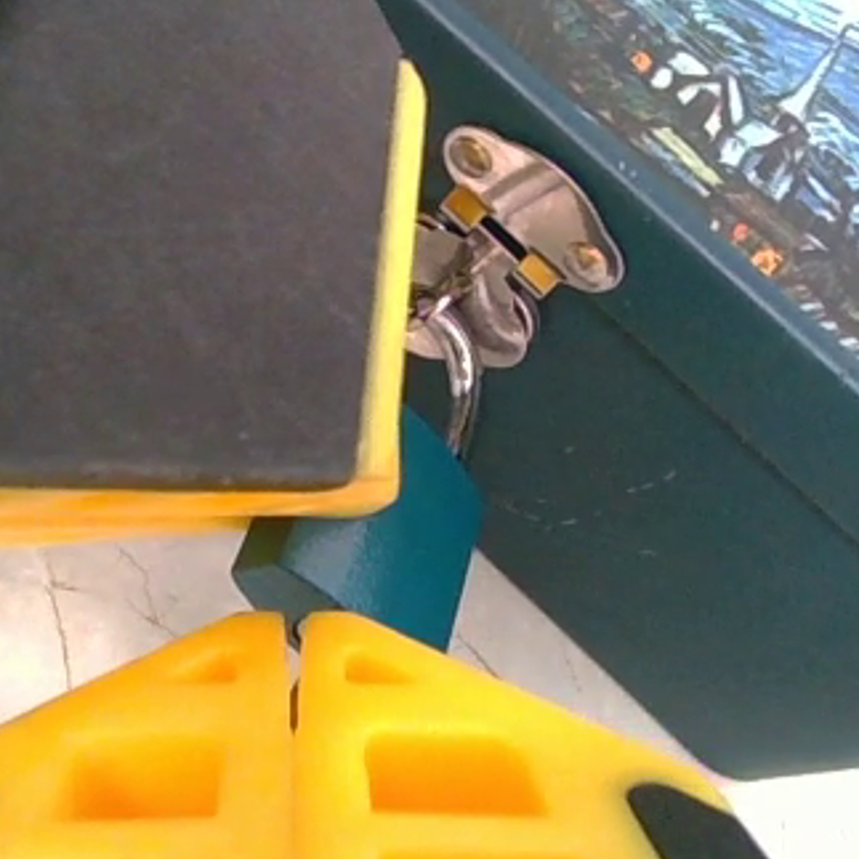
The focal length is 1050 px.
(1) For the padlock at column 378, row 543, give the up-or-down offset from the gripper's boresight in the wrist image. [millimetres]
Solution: up: 7
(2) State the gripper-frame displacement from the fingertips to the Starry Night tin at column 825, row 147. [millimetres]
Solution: right: 56, then up: 37, then forward: 36
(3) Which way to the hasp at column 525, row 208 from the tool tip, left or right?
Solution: right
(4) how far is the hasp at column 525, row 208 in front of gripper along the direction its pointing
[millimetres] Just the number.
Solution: 29
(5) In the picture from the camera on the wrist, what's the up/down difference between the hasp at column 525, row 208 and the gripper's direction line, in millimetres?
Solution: up: 33
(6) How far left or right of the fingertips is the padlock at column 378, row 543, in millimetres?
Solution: right: 8
